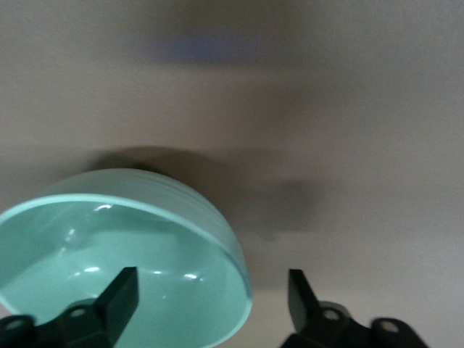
1. What three-part shift, in the hand's frame, reaches the bowl at pixel 98,222?
left by 7.8 centimeters, then up by 2.6 centimeters, then forward by 2.4 centimeters
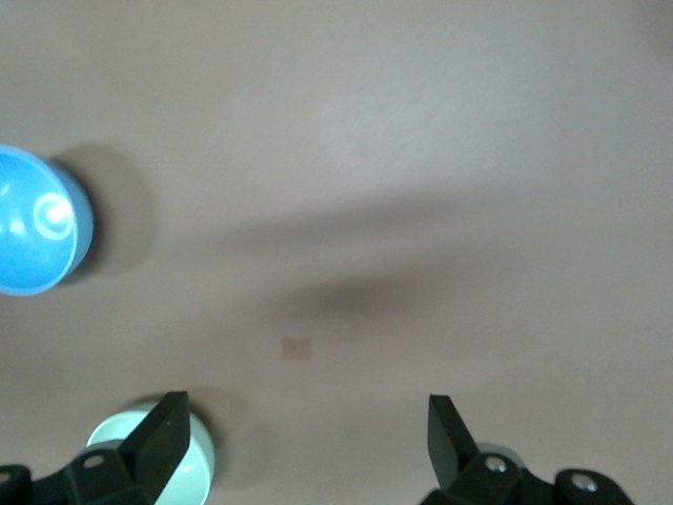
2. What three-part shift, in the hand's frame, reaches the bowl at pixel 45,207?
left by 28.0 centimeters, then up by 7.8 centimeters, then forward by 25.2 centimeters
